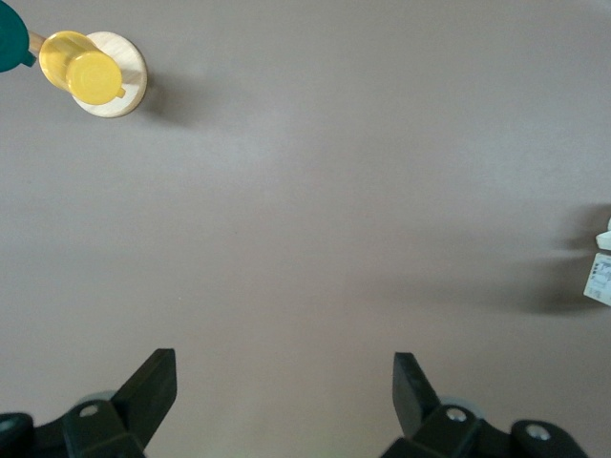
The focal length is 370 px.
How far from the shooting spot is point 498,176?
0.576 meters

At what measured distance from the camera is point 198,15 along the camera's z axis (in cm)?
57.7

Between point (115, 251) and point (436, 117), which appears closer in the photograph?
point (436, 117)

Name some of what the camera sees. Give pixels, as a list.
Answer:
- milk [600,279]

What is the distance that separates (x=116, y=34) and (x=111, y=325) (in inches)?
19.40

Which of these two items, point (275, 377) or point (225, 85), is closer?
point (225, 85)

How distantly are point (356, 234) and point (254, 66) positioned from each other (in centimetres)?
31.3

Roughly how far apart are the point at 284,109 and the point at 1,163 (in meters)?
0.503

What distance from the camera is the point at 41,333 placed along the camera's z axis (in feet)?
2.219

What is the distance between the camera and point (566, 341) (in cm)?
60.4

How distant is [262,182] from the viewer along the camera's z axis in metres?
0.607

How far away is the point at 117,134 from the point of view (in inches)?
24.18

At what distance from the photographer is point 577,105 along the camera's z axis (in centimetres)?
55.3

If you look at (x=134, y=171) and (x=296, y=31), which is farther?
(x=134, y=171)

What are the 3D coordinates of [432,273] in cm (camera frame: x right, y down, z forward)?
(20.4, 6.6, 60.6)

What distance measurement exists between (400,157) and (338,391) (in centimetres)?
41.3

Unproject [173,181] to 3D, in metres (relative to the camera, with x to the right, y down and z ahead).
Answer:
(-0.226, -0.086, 0.618)

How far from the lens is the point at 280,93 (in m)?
0.584
